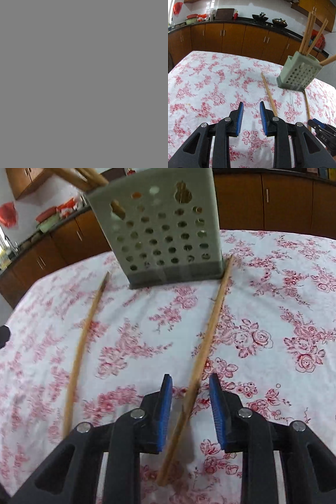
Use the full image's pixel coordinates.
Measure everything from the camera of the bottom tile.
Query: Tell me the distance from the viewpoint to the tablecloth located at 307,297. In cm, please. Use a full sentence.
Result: The camera is separated from the tablecloth located at 307,297 by 14.4 cm.
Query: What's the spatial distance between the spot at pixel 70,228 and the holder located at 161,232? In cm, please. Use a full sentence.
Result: The distance separating the spot at pixel 70,228 and the holder located at 161,232 is roughly 160.7 cm.
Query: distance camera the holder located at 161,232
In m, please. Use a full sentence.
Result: The holder located at 161,232 is at a depth of 0.162 m.
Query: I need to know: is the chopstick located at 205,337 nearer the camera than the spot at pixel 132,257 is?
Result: Yes
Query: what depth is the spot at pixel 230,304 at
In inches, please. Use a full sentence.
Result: Seen from the camera, the spot at pixel 230,304 lies at a depth of 6.5 in.
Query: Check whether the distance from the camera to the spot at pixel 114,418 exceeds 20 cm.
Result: No
